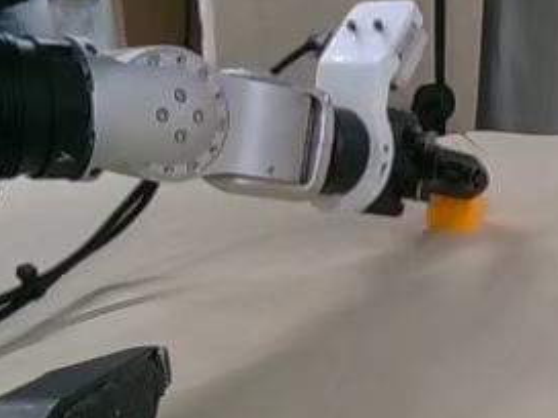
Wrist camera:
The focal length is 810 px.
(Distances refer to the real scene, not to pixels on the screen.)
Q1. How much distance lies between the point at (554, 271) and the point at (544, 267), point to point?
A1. 0.9 cm or so.

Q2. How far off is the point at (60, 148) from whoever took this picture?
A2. The point at (60, 148) sits about 34.4 cm away.

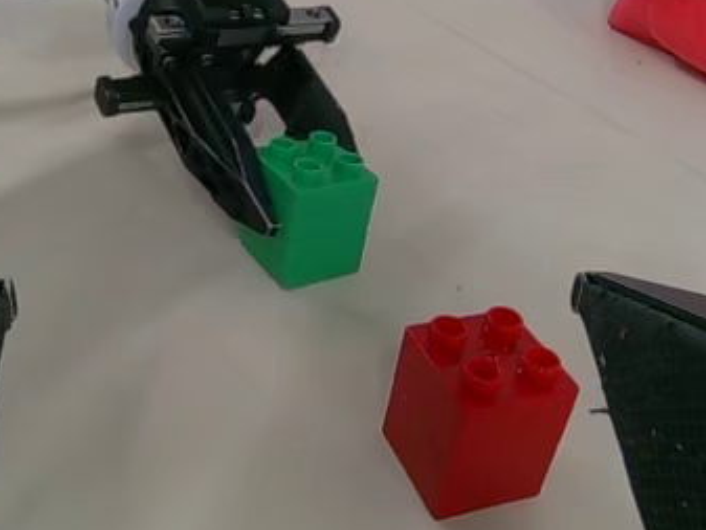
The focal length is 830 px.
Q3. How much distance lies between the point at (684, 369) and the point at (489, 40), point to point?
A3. 46.3 cm or so.

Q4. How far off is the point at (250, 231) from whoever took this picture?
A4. The point at (250, 231) sits about 29.3 cm away.

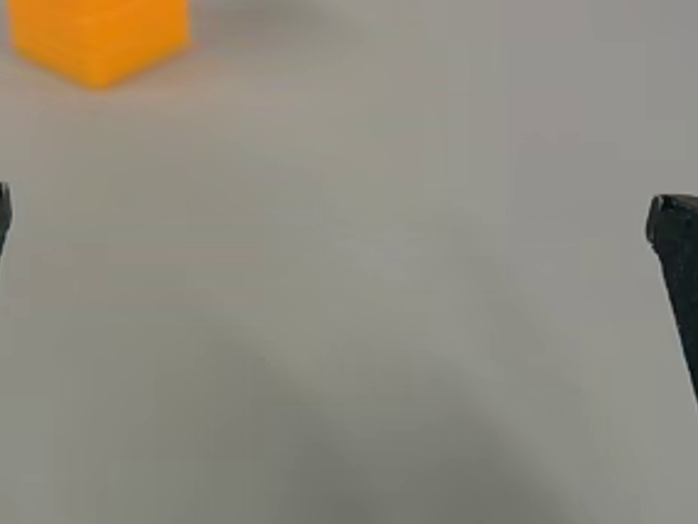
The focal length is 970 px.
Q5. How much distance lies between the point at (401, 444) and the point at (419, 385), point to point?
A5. 1.1 cm or so.

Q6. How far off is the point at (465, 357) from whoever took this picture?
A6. The point at (465, 357) sits about 15.1 cm away.

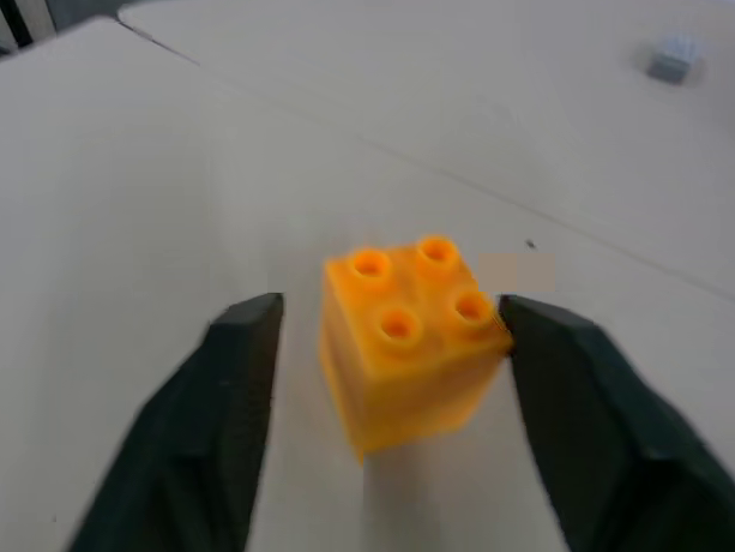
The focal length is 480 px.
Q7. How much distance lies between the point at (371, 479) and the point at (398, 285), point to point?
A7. 4.6 cm or so.

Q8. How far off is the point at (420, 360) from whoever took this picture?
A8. The point at (420, 360) sits about 8.9 cm away.

